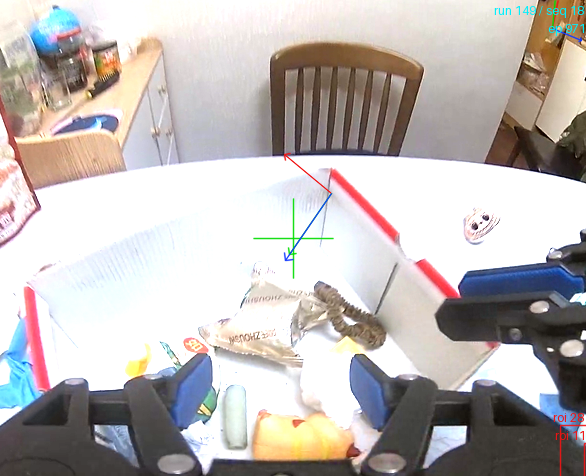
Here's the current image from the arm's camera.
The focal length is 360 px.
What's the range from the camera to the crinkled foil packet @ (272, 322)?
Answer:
About 282 mm.
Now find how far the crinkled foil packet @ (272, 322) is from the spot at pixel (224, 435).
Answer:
About 102 mm.
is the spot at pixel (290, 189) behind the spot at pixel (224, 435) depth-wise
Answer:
Yes.
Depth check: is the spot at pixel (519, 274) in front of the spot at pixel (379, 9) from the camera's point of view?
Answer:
Yes.
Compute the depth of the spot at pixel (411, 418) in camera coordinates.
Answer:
About 73 mm.
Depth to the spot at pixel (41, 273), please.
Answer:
About 221 mm.
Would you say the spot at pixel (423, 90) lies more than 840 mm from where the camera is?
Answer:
Yes.
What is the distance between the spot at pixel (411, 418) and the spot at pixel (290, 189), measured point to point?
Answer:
About 260 mm.
